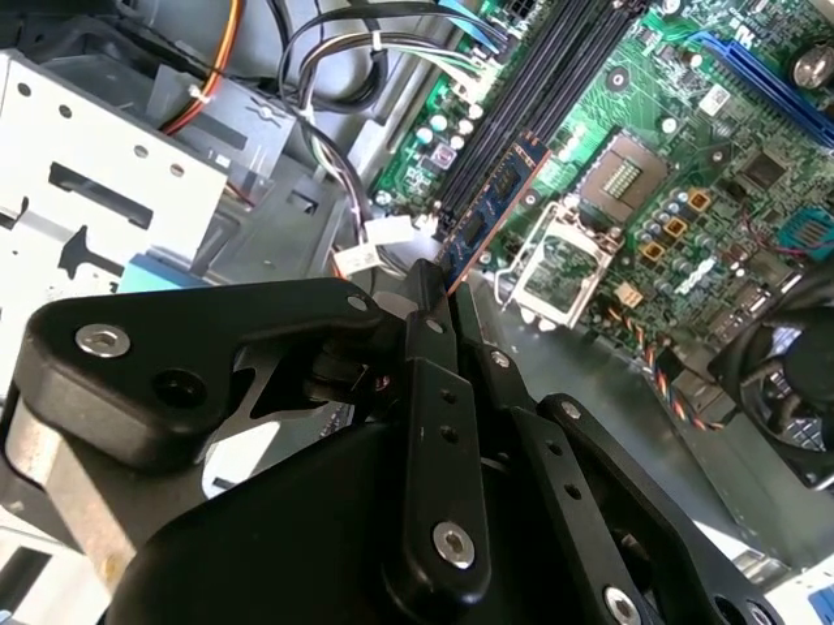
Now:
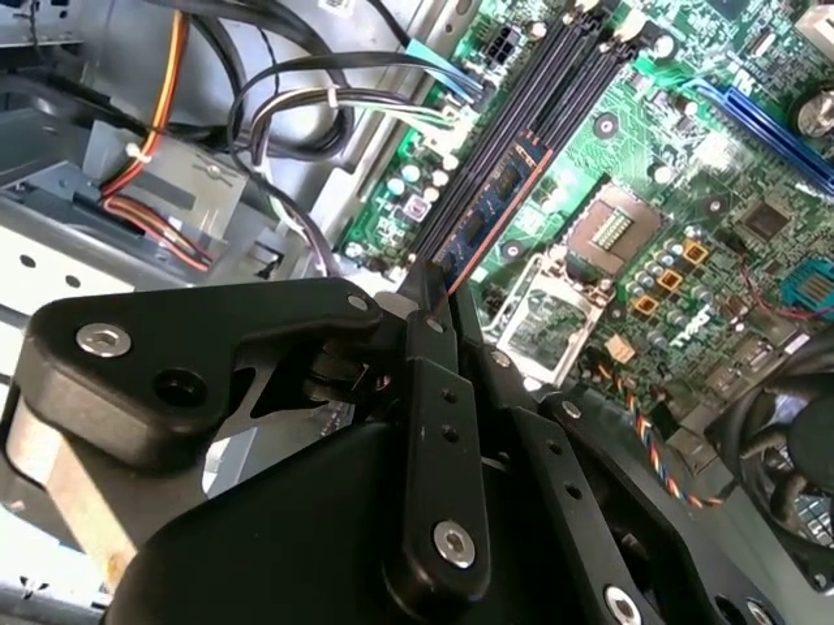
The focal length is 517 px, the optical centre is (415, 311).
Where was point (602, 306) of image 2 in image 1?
[612, 253]
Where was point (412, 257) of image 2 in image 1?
[437, 204]
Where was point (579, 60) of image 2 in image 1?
[593, 16]
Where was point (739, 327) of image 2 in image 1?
[740, 273]
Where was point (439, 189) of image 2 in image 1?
[465, 137]
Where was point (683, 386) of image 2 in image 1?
[687, 332]
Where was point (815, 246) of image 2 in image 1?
[809, 196]
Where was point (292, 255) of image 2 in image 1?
[328, 201]
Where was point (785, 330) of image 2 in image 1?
[781, 274]
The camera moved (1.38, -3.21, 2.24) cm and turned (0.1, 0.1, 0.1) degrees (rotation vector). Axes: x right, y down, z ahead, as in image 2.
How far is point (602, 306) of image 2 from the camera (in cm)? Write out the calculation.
Same point in image 1: (612, 253)
Lens distortion: small
With the camera's turn undone = (612, 253) rotated by (-0.1, -0.1, -0.1) degrees = (611, 254)
Parallax in y = 254 - 306 = -52 px
Pixels from centre = 254 - 311 = -57 px
Depth = (focal length * move down - pixels from centre * move ahead) / parallax = (517 * (-3.21) - (-57) * 2.24) / (-52) = (-1659.57 - (-127.68)) / (-52) = -1531.89 / (-52) = 29.5 cm
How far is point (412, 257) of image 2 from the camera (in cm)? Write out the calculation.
Same point in image 1: (437, 204)
Lens distortion: small
With the camera's turn undone = (437, 204) rotated by (-0.1, -0.1, -0.1) degrees = (436, 205)
Parallax in y = 205 - 257 = -52 px
Pixels from centre = 205 - 311 = -106 px
Depth = (focal length * move down - pixels from centre * move ahead) / parallax = (517 * (-3.21) - (-106) * 2.24) / (-52) = (-1659.57 - (-237.44)) / (-52) = -1422.13 / (-52) = 27.3 cm
